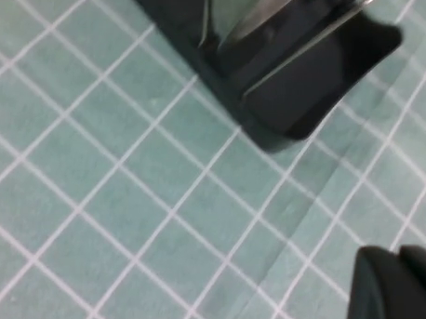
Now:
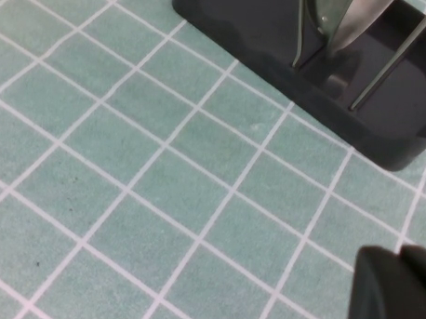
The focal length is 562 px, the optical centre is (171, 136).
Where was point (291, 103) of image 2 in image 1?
[194, 78]
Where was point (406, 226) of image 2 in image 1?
[263, 207]
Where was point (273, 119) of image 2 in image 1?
[173, 94]
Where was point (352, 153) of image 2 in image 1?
[237, 134]
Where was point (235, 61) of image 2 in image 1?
[151, 27]
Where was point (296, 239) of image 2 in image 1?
[164, 213]
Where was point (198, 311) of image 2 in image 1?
[65, 271]
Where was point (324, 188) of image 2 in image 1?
[202, 167]
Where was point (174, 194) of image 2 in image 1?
[64, 165]
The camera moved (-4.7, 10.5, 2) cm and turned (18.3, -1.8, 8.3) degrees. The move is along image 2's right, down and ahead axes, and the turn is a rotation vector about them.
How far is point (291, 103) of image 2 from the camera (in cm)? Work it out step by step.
In image 1: (194, 78)
Lens distortion: small
With the camera's turn undone = (194, 78) rotated by (-18.3, 1.8, -8.3) degrees = (217, 255)
Parallax in y = 255 − 103 = 152 px
Pixels from centre = 255 − 136 = 119 px
Depth = (focal length × move down − pixels from centre × move ahead) / parallax = (562 × 10.5 − 119 × 2) / 152 = (5901 − 238) / 152 = 5663 / 152 = 37.3 cm
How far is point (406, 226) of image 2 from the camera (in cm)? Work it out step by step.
In image 1: (263, 207)
Lens distortion: small
With the camera's turn undone = (263, 207) rotated by (-18.3, 1.8, -8.3) degrees = (315, 387)
Parallax in y = 387 − 226 = 161 px
Pixels from centre = 387 − 136 = 251 px
Depth = (focal length × move down − pixels from centre × move ahead) / parallax = (562 × 10.5 − 251 × 2) / 161 = (5901 − 502) / 161 = 5399 / 161 = 33.5 cm
